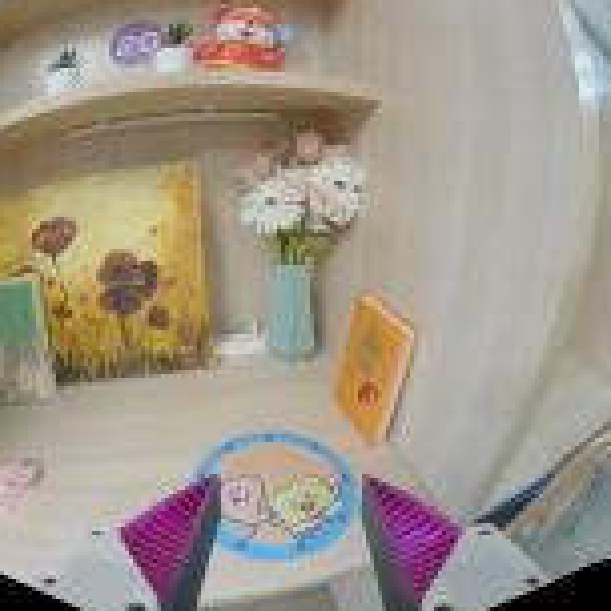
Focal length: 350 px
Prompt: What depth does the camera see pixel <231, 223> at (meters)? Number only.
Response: 0.690

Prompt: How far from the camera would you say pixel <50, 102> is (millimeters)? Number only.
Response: 294

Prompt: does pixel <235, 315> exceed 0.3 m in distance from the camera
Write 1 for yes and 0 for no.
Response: 1

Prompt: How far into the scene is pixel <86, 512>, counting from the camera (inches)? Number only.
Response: 13.0

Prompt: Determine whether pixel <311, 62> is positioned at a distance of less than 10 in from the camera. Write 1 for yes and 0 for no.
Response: 0

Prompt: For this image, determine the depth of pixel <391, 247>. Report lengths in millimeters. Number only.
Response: 478

